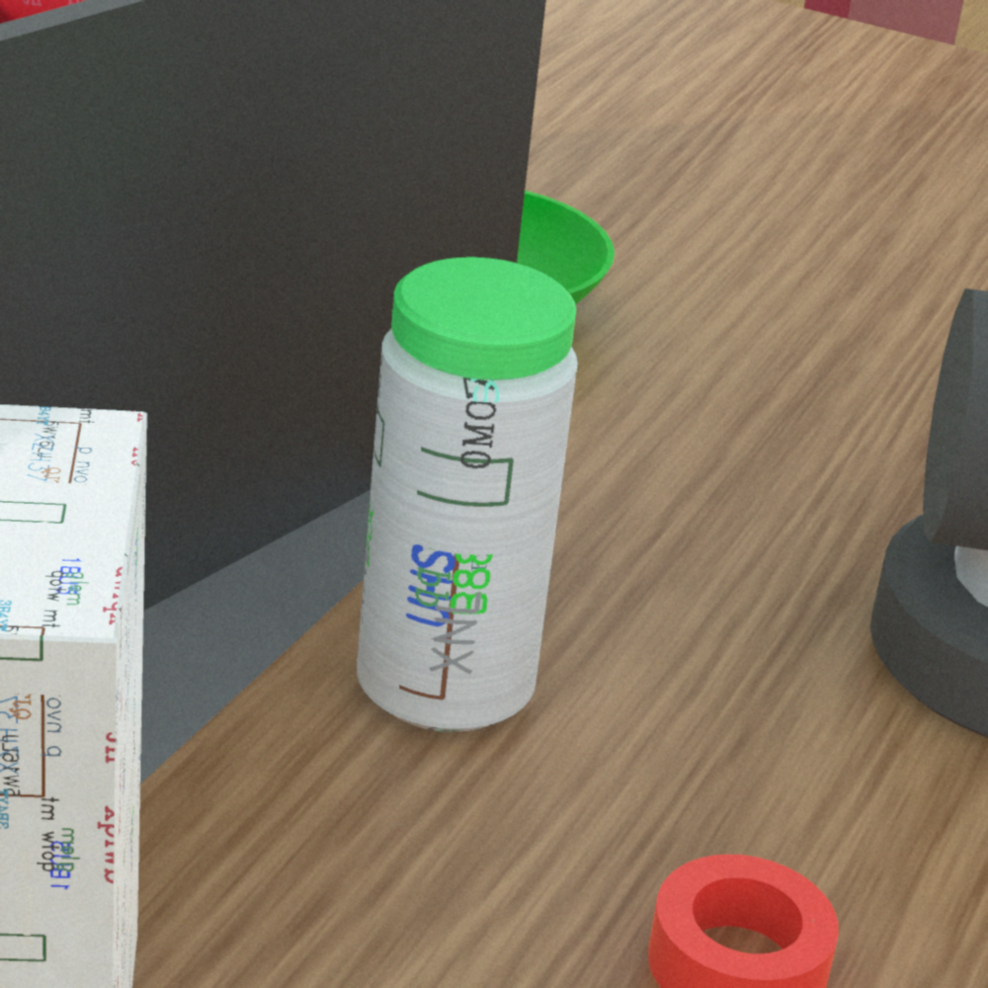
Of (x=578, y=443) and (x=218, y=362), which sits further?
(x=578, y=443)

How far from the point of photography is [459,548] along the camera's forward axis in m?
0.701

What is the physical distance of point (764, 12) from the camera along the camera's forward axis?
1372mm

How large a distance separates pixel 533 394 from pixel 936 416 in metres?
0.186

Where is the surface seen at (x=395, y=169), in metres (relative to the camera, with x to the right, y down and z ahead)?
(-0.034, -0.113, 0.799)

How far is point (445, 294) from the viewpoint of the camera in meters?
0.687

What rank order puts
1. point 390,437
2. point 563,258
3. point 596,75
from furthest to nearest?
1. point 596,75
2. point 563,258
3. point 390,437

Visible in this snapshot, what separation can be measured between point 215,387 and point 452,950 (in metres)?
0.216

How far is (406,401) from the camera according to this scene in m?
0.684

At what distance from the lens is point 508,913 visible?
2.213 ft

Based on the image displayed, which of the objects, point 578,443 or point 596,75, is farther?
point 596,75

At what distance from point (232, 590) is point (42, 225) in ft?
0.579

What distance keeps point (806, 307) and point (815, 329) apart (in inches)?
0.83

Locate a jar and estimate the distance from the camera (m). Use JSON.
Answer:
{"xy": [465, 491], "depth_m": 0.690}

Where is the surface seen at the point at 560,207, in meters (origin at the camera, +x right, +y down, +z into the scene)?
(0.030, -0.129, 1.033)

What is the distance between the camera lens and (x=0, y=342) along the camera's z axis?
679 millimetres

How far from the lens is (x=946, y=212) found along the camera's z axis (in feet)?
3.750

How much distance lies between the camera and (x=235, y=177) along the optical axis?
733 mm
